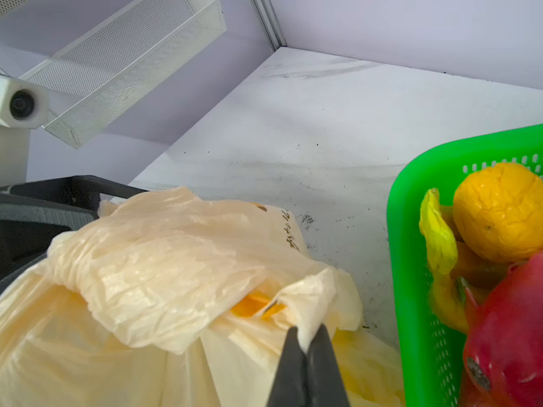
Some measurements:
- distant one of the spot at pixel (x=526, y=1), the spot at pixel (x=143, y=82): spot at pixel (x=143, y=82)
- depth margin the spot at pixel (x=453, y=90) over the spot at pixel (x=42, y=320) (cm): 23.8
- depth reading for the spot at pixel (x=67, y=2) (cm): 48.9
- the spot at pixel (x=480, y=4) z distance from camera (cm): 31.8
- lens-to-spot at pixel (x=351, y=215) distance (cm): 35.1
